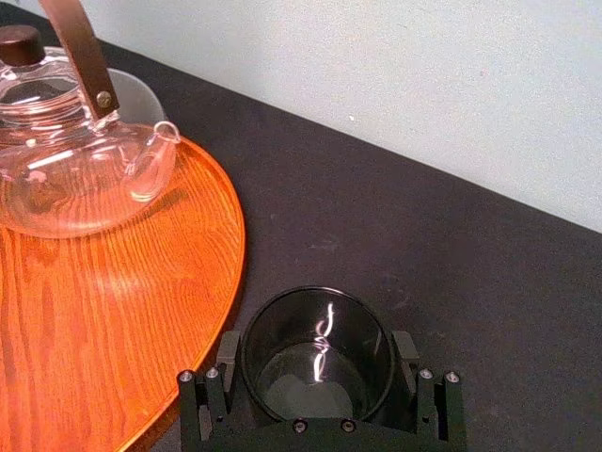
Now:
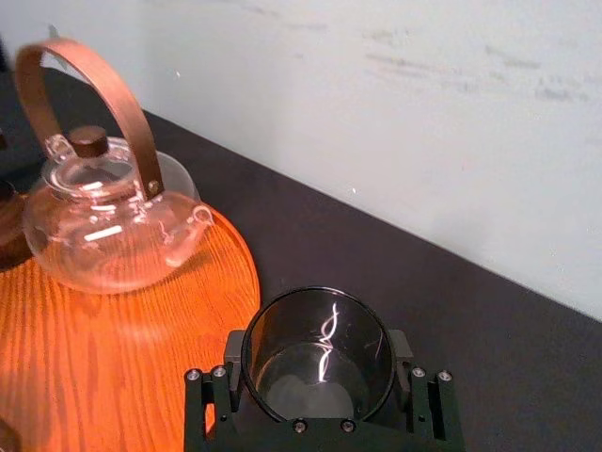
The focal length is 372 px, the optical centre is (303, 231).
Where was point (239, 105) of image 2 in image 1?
[215, 25]
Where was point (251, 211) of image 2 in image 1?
[234, 145]
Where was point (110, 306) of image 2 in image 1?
[69, 252]
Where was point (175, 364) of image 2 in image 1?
[146, 313]
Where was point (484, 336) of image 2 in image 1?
[507, 270]
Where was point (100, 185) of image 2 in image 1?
[37, 99]
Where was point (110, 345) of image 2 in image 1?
[69, 294]
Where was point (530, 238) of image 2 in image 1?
[561, 156]
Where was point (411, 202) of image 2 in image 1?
[418, 125]
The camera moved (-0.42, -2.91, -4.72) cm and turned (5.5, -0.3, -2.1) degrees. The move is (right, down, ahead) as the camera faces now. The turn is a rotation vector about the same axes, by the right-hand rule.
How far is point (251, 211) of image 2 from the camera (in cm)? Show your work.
Same point in image 1: (234, 145)
Lens distortion: small
Without the rotation = (234, 145) rotated by (-5.5, 0.3, 2.1) degrees = (240, 180)
Parallax in y = 180 − 211 = -31 px
Pixels from centre = 180 − 231 = -51 px
Depth = (focal length × move down − pixels from centre × move ahead) / parallax = (372 × (-2.91) − (-51) × (-4.72)) / (-31) = (-1082.52 − 240.72) / (-31) = -1323.24 / (-31) = 42.7 cm
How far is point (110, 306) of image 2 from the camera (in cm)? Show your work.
Same point in image 1: (69, 252)
Lens distortion: small
Without the rotation = (69, 252) rotated by (-5.5, 0.3, 2.1) degrees = (68, 279)
Parallax in x = 68 − 110 = -42 px
Pixels from centre = 68 − 303 = -235 px
Depth = (focal length × move right − pixels from centre × move ahead) / parallax = (372 × (-0.42) − (-235) × (-4.72)) / (-42) = (-156.24 − 1109.2) / (-42) = -1265.44 / (-42) = 30.1 cm
